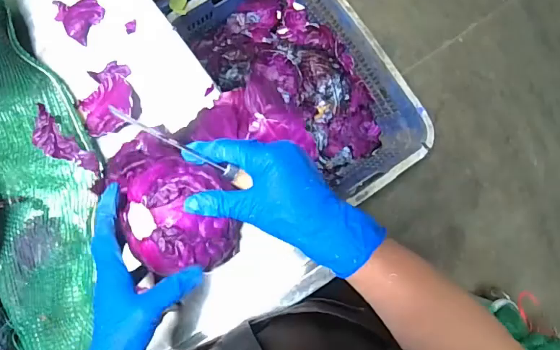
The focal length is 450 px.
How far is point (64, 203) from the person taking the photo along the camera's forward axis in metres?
0.441

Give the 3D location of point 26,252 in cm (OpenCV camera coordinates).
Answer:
(-28.6, 8.5, 44.1)

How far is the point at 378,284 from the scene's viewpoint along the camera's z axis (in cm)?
34.9

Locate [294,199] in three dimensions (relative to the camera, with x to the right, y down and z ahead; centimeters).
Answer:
(1.2, 2.0, 36.0)

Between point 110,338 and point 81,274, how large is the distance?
0.148 m

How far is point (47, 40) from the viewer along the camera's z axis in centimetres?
49.7

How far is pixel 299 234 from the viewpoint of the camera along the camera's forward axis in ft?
1.191

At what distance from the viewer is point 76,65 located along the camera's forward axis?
1.615ft

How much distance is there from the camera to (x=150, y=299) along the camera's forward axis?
33.9cm

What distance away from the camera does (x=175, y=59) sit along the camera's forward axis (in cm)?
49.6

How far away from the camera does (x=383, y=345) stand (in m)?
0.395

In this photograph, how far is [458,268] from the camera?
1339 mm

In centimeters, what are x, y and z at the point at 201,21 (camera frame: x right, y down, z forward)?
(-18.7, -39.2, 107.2)

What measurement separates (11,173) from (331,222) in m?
0.347
